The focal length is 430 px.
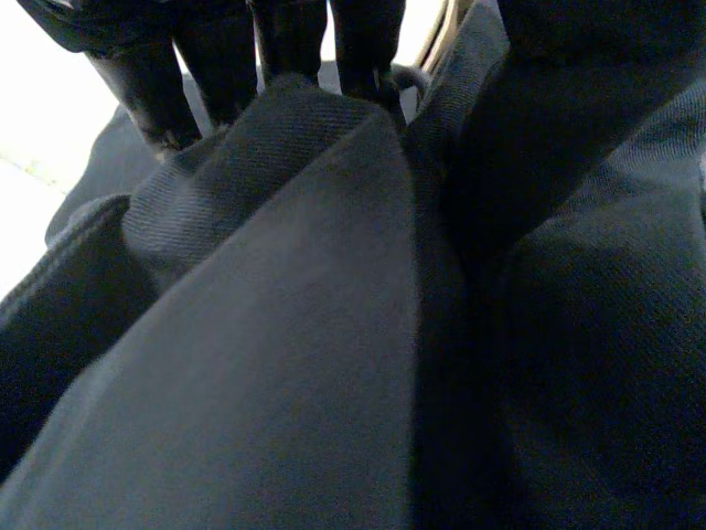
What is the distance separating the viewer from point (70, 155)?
0.42 meters

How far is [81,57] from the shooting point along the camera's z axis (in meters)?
0.41

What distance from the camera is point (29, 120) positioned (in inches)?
16.03

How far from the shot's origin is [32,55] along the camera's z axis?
397 mm
